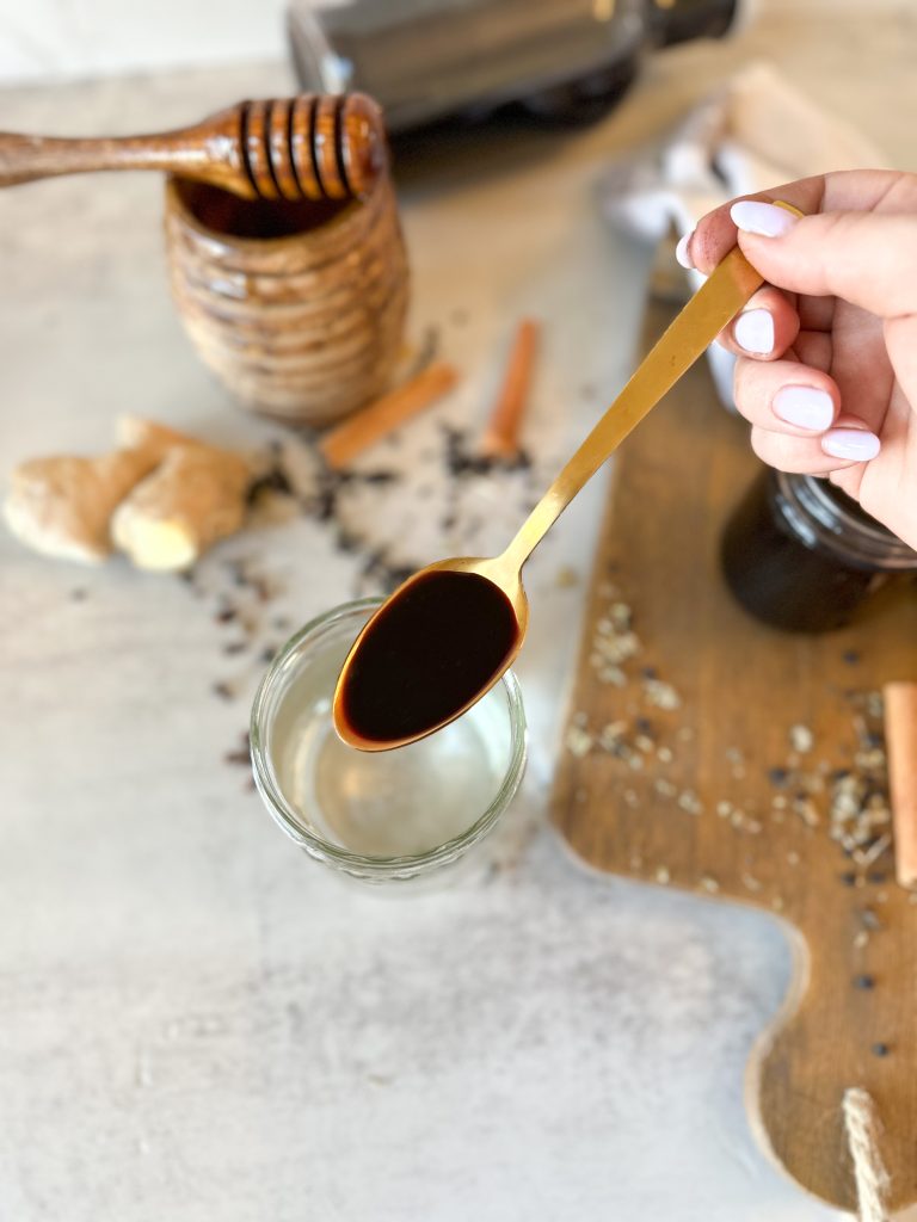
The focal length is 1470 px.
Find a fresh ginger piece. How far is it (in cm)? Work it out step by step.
Location: (183, 507)
Edges: (128, 554), (241, 458)
Size in the image = sqrt((241 - 128)**2 + (554 - 458)**2) = 148 px
True size ~ 5.5 cm
Depth = focal length * true size / size in the image = 1470 * 5.5 / 148 = 54.6 cm
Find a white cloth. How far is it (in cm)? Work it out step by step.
Location: (731, 165)
Edges: (633, 234), (814, 104)
Size in the image = sqrt((814 - 633)**2 + (234 - 104)**2) = 223 px
True size ~ 8.9 cm
Depth = focal length * true size / size in the image = 1470 * 8.9 / 223 = 58.7 cm
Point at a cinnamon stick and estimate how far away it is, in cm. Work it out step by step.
Location: (512, 396)
Edges: (497, 457), (531, 319)
Size in the image = sqrt((531 - 497)**2 + (457 - 319)**2) = 142 px
True size ~ 5.7 cm
Depth = focal length * true size / size in the image = 1470 * 5.7 / 142 = 59.0 cm
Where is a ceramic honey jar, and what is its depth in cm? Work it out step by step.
Location: (290, 295)
Edges: (165, 199), (391, 372)
Size in the image = sqrt((391 - 165)**2 + (372 - 199)**2) = 285 px
True size ~ 10.0 cm
Depth = focal length * true size / size in the image = 1470 * 10.0 / 285 = 51.6 cm
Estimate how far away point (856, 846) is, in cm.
50.8
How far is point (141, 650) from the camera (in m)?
0.55
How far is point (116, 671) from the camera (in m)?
0.55
